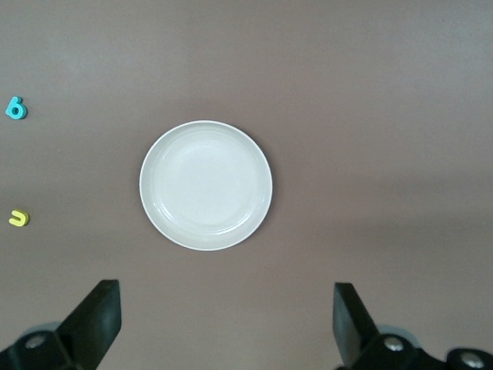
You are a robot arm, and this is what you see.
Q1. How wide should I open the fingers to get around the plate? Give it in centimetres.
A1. 19.7

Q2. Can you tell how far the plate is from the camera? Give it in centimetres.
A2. 55.9

